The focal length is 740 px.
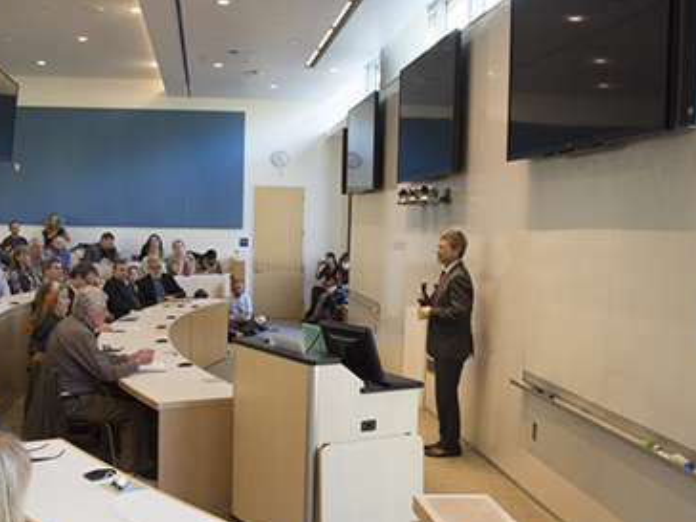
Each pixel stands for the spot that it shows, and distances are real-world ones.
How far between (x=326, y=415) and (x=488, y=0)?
425cm

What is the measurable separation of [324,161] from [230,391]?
392 inches

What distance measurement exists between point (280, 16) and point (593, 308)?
4.76 m

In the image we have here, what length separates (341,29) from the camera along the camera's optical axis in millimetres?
8069

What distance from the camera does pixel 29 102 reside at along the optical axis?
12.8 m

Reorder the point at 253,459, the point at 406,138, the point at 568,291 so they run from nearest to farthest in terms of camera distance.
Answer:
1. the point at 253,459
2. the point at 568,291
3. the point at 406,138

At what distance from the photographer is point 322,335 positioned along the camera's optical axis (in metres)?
3.61

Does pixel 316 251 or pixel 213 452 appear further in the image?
pixel 316 251

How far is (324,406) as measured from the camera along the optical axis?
3.28 metres

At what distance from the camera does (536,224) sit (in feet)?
15.6

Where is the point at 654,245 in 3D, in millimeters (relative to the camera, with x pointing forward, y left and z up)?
(3503, -1348, 64)

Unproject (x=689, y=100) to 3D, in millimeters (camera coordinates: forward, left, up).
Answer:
(3055, -1292, 612)

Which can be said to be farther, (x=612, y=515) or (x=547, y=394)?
(x=547, y=394)

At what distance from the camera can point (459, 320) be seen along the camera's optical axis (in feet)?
17.6

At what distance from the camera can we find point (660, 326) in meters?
3.44

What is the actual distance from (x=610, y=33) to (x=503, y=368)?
239 centimetres

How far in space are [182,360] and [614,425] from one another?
2.69 metres

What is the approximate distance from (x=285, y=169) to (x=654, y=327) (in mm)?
10642

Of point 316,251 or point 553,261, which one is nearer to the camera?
point 553,261

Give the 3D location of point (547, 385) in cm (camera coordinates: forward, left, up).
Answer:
(451, -116, -73)

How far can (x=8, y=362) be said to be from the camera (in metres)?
6.64

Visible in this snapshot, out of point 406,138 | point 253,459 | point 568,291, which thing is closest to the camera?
point 253,459

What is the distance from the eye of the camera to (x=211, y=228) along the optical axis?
1335 cm
